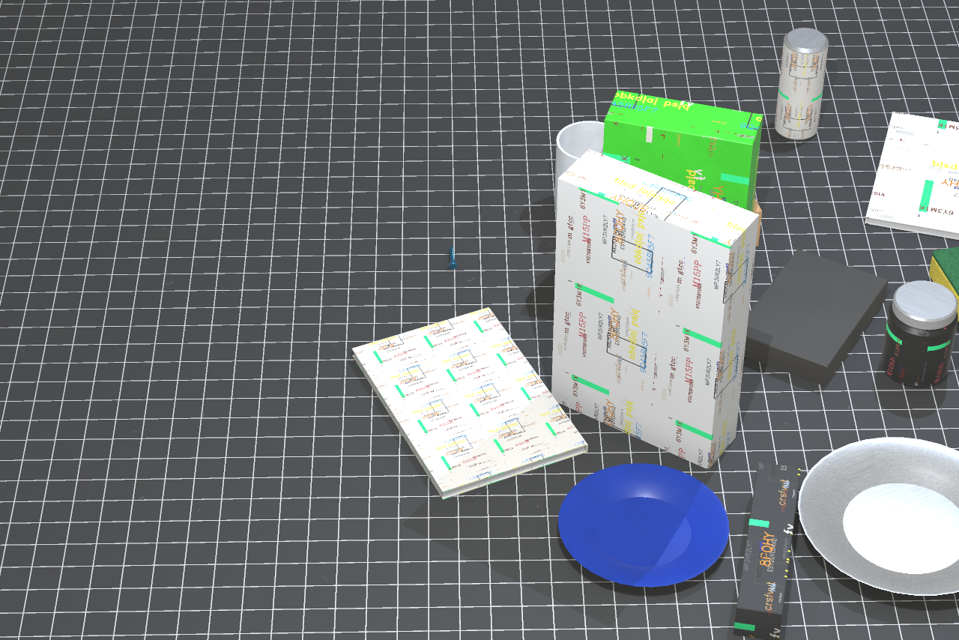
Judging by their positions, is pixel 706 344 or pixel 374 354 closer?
pixel 706 344

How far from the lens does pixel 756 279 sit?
247.7cm

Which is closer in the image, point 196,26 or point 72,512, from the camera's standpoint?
point 72,512

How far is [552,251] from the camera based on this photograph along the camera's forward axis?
8.255ft

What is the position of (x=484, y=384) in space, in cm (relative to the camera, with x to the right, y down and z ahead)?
(0.5, 6.9, 232.8)

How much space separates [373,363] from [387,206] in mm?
289

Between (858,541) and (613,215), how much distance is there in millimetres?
405

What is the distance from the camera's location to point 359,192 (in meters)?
2.599

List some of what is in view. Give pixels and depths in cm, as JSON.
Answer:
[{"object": "jar", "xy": [920, 333], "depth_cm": 229.0}, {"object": "plate", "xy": [887, 513], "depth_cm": 219.4}]

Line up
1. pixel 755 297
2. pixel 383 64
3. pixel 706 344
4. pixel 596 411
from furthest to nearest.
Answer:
1. pixel 383 64
2. pixel 755 297
3. pixel 596 411
4. pixel 706 344

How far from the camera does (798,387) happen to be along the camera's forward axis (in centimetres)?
234.1

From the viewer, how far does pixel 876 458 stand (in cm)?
223.8

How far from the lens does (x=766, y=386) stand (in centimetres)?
234.3

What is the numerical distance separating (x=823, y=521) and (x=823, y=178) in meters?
0.585

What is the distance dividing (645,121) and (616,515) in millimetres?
442

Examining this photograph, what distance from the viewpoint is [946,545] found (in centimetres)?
216.0

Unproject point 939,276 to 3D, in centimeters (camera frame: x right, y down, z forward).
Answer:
(51.5, -4.9, 245.3)

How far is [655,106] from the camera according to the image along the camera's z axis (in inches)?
93.52
